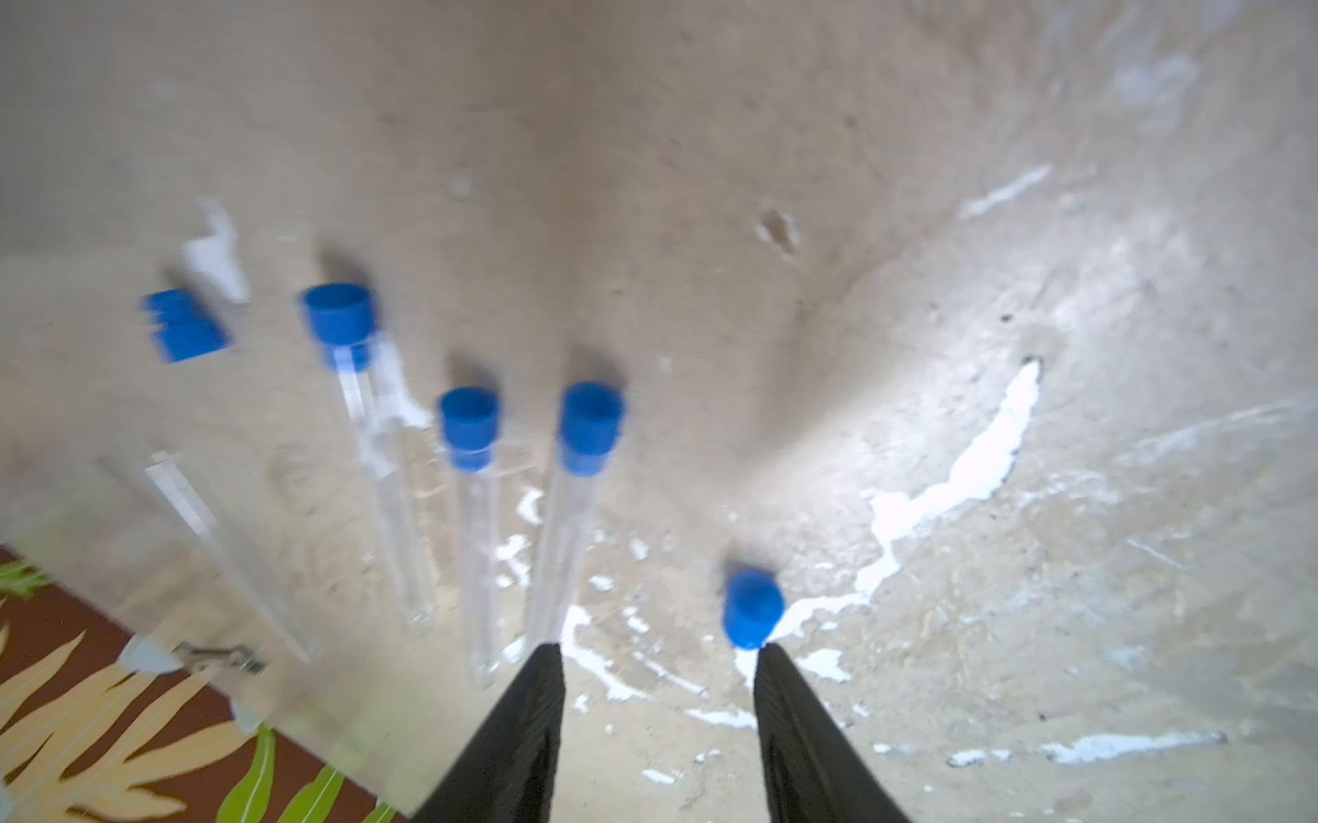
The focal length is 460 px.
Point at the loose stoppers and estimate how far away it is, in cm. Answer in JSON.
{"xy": [749, 610], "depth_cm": 13.6}
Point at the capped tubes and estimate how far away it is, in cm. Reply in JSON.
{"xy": [475, 533], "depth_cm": 17.6}
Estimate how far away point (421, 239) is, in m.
0.12
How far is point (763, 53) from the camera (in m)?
0.08
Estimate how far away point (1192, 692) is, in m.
0.11
